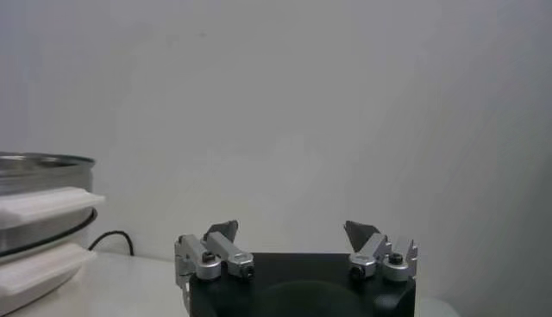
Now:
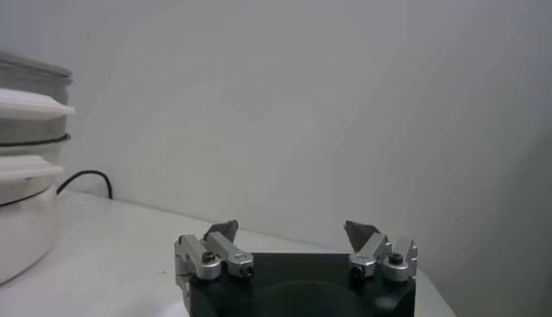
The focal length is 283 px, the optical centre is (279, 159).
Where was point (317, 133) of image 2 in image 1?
[325, 175]
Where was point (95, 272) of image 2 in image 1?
out of view
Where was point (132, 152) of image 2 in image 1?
[149, 209]
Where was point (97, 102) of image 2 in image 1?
[113, 164]
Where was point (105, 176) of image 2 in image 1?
[126, 234]
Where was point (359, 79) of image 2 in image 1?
[359, 121]
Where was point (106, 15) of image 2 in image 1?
[116, 83]
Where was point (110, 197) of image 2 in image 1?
[132, 254]
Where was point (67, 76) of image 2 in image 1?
[92, 162]
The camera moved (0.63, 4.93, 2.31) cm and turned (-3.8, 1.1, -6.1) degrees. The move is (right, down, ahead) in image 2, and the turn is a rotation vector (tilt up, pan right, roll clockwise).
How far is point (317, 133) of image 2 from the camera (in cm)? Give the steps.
Match in image 1: (325, 175)
Lens distortion: small
Corrected for the turn = (325, 175) rotated by (3.8, -1.1, 6.1) degrees = (318, 161)
Shift in y = 161 - 133 = 28 px
Pixels from centre = 161 - 159 = 2 px
Depth = (focal length * move down - pixels from centre * move ahead) / shift = (283 * 4.93 - 2 * 2.31) / 28 = (1395.19 - 4.62) / 28 = 1390.57 / 28 = 49.7 cm
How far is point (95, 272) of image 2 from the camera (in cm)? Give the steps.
Match in image 1: out of view, so can't triangulate
Estimated depth: about 33.4 cm
